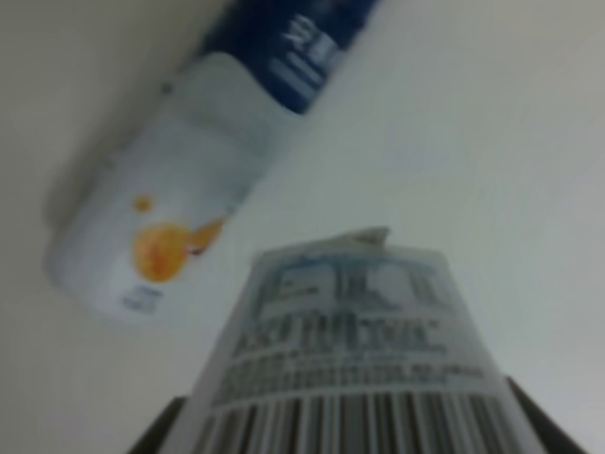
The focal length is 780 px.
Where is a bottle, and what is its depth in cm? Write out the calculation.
Pixel: (163, 197)
Edge pixels: (179, 76), (278, 147)
Size in the image = √((278 - 179)² + (147 - 76)²) = 122 px
True size ≈ 4.4 cm
Distance from the camera = focal length × true size / size in the image = 780 × 4.4 / 122 = 28.1 cm
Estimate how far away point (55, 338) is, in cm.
33.7
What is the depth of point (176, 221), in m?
0.289
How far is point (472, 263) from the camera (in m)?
0.343
